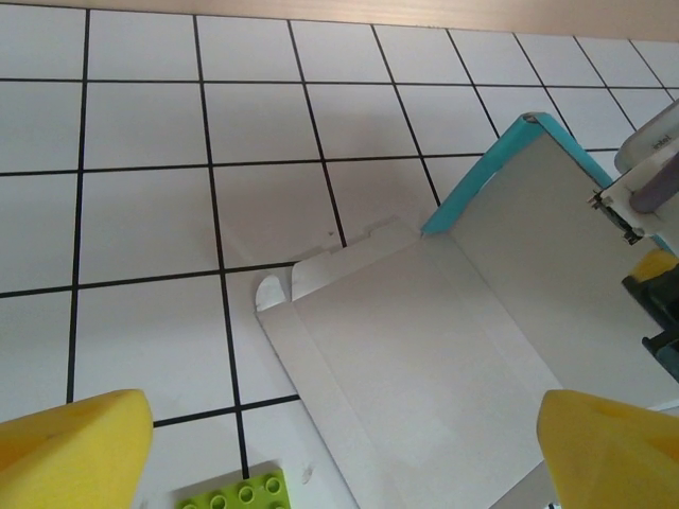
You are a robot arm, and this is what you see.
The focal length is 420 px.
Measured from the camera, the spot at pixel (372, 216) is 0.368 meters away.
Measured from the camera, the spot at pixel (639, 378) is 0.265 meters away.
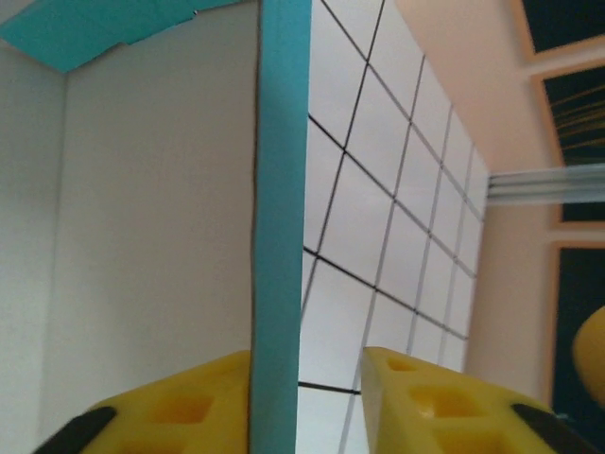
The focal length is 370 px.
Measured from the camera, the spot at pixel (426, 171) is 0.466 meters away.
Measured from the camera, the spot at pixel (375, 216) is 0.376 meters away.
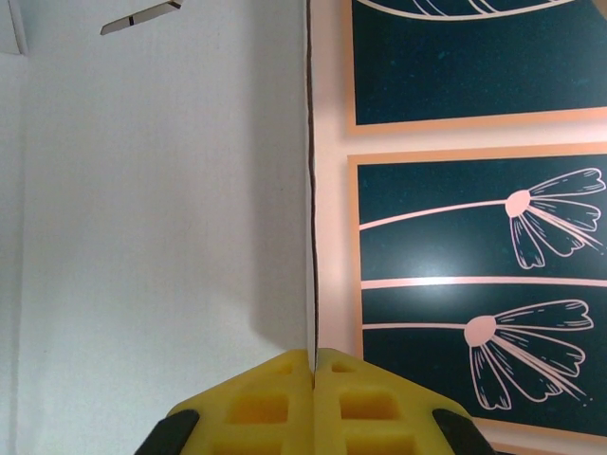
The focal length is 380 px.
Measured from the camera, the spot at pixel (541, 297) is 0.397 meters away.
Measured from the camera, the spot at pixel (554, 239) is 0.381 meters away.
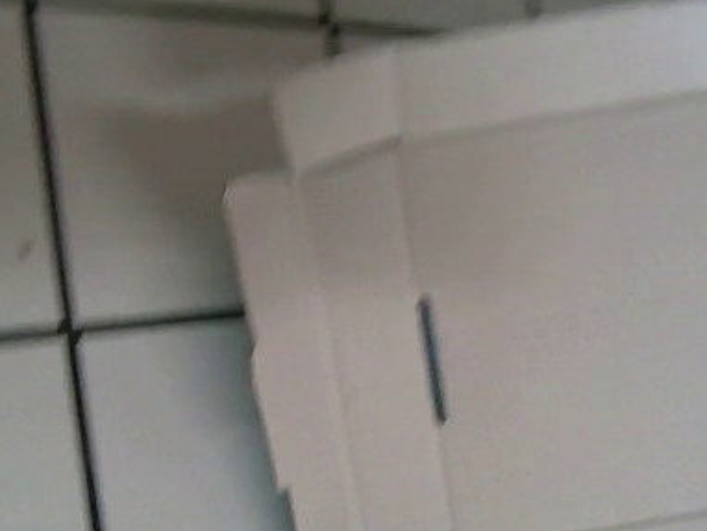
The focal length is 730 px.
Measured from the camera, the spot at pixel (541, 191) is 0.224 meters away.
Measured from the camera, the spot at pixel (669, 39) is 0.202 meters away.
